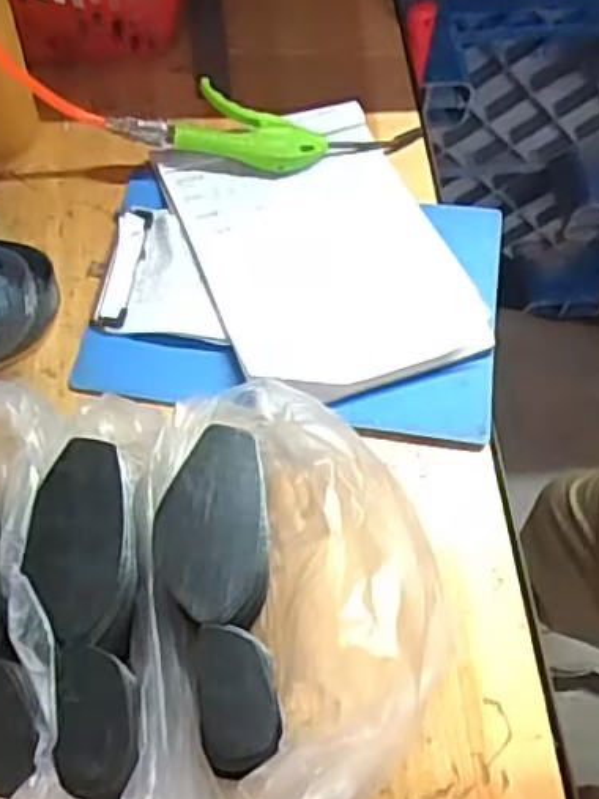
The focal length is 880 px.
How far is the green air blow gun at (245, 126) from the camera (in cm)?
75.5
